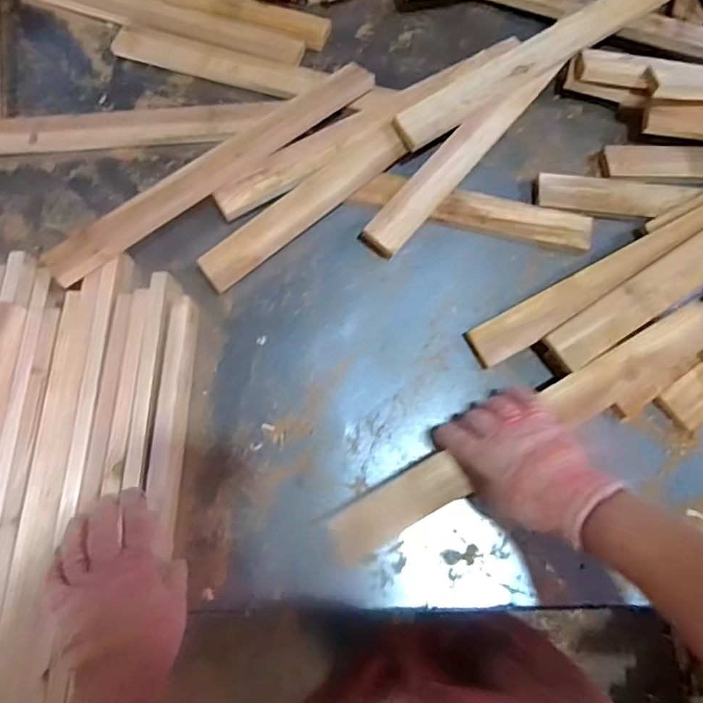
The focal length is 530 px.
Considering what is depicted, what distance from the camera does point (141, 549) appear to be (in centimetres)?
50.6

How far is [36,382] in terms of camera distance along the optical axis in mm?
596

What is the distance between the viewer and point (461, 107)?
2.216 feet

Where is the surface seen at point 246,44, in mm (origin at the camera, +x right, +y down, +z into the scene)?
(-162, -473, 761)

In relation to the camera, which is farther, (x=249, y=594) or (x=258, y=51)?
(x=258, y=51)

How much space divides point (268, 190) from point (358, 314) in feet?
0.660

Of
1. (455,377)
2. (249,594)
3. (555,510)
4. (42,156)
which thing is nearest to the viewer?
(555,510)

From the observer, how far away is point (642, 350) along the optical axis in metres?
0.621

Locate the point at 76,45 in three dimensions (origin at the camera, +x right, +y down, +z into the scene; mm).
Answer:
(-435, -483, 776)

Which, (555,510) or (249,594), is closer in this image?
(555,510)

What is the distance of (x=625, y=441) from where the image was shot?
63.8 centimetres

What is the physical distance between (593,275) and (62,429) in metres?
0.639

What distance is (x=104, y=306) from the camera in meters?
0.619

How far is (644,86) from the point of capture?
0.703 m

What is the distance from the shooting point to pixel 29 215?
2.322ft

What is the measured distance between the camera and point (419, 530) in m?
0.608

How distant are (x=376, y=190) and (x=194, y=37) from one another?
0.393 m

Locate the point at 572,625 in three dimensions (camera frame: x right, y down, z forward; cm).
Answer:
(51.1, 62.3, 131.7)

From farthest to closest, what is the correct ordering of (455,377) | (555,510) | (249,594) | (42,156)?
(42,156), (455,377), (249,594), (555,510)

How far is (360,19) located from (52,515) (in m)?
0.806

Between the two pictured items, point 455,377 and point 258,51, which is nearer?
point 455,377

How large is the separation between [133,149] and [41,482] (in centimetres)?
44.9

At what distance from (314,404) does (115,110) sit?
533mm
